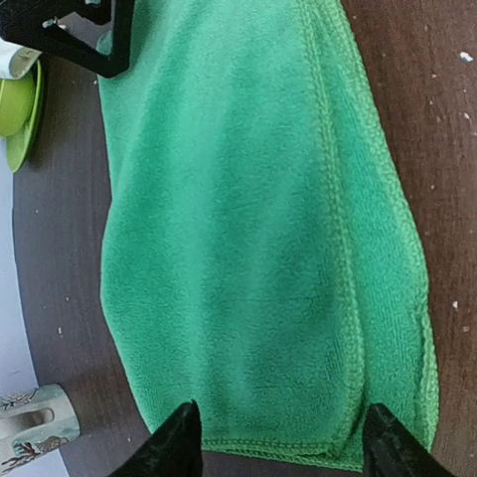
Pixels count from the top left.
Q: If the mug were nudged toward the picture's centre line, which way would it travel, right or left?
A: right
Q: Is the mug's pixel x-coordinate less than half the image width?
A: yes
